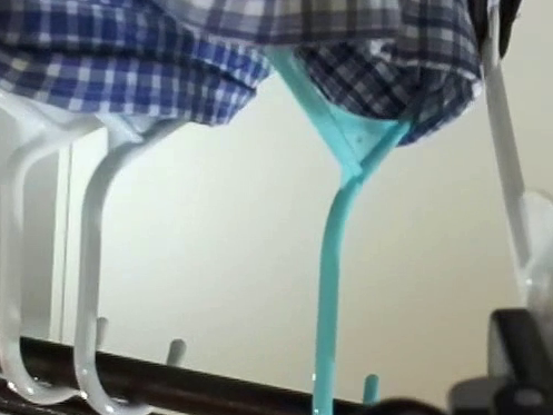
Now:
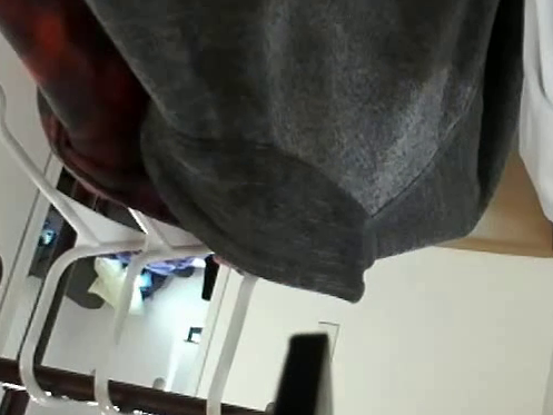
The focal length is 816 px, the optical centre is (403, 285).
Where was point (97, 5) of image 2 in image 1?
out of view
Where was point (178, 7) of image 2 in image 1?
out of view
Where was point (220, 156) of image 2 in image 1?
out of view
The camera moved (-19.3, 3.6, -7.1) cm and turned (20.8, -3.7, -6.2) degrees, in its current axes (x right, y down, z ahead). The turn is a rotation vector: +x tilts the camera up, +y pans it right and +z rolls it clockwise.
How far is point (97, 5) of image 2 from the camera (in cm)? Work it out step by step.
In image 1: out of view, so can't triangulate
Depth by eye ≈ 36.1 cm
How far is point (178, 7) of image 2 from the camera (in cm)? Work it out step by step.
In image 1: out of view, so can't triangulate
Depth by eye ≈ 37.7 cm
